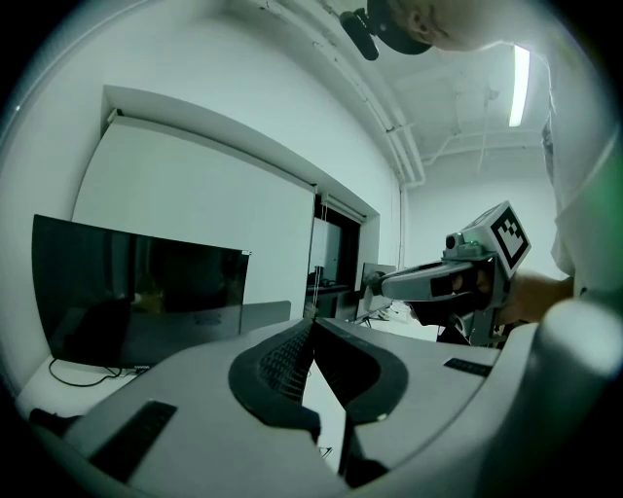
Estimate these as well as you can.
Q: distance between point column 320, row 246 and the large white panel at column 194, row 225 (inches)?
40.6 inches
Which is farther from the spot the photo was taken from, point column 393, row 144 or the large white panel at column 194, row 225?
point column 393, row 144
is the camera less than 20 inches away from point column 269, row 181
no
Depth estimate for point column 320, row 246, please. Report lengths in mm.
1381 millimetres
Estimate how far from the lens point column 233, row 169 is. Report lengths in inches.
25.8 inches
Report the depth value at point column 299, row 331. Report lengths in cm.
8.5 centimetres
